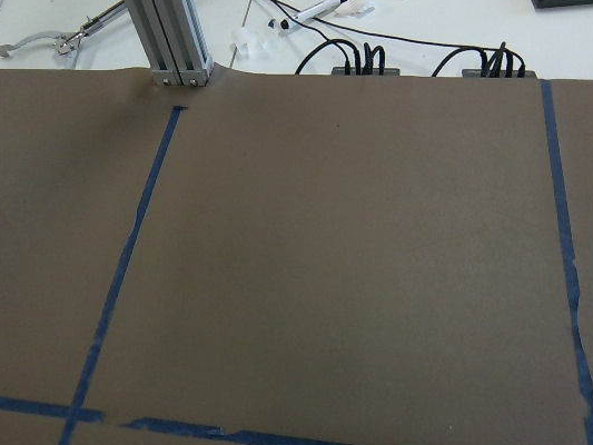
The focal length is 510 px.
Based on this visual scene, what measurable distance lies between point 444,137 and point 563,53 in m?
0.32

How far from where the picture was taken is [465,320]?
0.42 meters

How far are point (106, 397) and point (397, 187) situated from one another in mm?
321

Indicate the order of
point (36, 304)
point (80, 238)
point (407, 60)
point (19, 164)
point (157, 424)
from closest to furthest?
point (157, 424), point (36, 304), point (80, 238), point (19, 164), point (407, 60)

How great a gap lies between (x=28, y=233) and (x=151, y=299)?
16.0cm

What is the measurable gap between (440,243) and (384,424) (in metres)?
0.17

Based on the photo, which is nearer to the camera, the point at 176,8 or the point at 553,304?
the point at 553,304

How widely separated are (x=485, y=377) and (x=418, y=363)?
0.05 meters

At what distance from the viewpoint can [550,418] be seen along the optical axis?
379 mm

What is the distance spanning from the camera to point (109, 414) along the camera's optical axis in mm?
409

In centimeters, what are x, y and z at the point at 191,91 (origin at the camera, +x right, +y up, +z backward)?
(-12.1, 15.2, -59.7)

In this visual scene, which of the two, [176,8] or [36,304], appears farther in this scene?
[176,8]

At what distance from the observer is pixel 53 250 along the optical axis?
49.9 centimetres

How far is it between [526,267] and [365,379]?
0.17 m

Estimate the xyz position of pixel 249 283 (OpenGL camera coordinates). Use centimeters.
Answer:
(-4.2, -5.5, -46.1)

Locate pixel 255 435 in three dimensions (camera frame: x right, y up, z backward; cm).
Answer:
(-3.2, -16.3, -39.1)

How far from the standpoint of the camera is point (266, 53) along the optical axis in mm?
769

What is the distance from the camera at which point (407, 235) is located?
472mm

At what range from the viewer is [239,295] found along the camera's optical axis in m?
0.46

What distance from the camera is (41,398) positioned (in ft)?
1.38

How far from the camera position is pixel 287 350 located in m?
0.42

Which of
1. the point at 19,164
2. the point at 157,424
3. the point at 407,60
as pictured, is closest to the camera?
the point at 157,424
